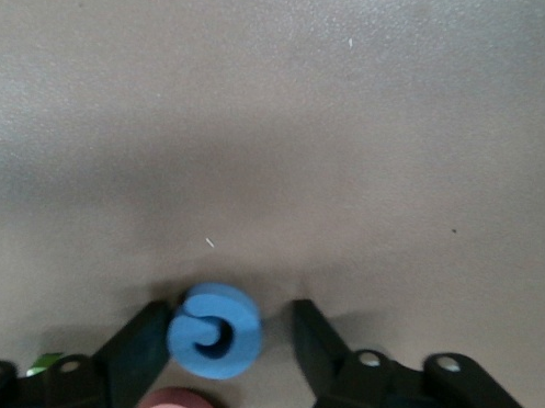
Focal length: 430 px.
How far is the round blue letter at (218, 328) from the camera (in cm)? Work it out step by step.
True size ≈ 3.3 cm
Opposite edges: (196, 374), (238, 290)
Size in pixels = √((238 − 196)² + (374 − 290)²) = 94 px
Depth = focal length × true size ÷ size in pixels = 430 × 3.3 ÷ 94 = 15.1 cm
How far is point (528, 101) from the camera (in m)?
0.135
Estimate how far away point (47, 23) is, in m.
0.132
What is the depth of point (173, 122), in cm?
13.7
